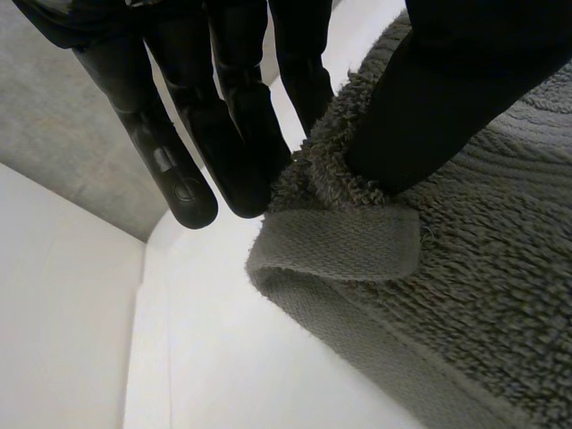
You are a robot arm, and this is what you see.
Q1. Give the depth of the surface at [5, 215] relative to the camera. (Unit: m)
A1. 0.462 meters

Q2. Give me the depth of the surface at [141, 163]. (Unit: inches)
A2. 23.9 inches

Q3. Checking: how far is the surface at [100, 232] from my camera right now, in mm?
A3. 575 millimeters

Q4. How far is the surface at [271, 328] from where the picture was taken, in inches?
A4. 9.7 inches

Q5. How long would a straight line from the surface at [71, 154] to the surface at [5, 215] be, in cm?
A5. 14.9 centimeters

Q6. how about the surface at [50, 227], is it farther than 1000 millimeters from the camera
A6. nope

